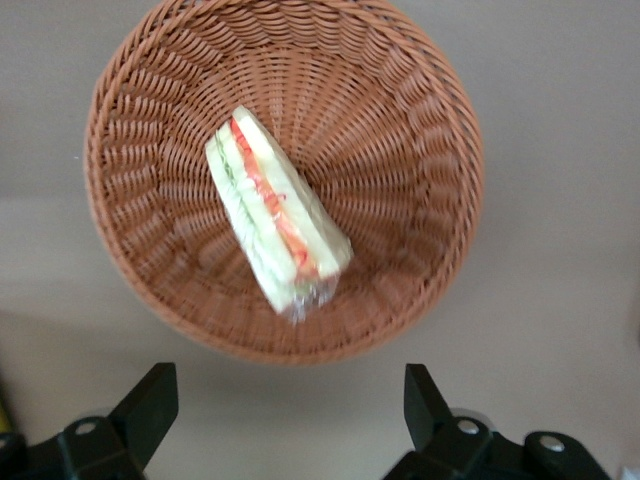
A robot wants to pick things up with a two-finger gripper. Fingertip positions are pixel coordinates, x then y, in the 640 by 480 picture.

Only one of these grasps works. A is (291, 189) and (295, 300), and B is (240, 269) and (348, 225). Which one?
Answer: B

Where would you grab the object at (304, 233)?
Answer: [[240, 280], [337, 200]]

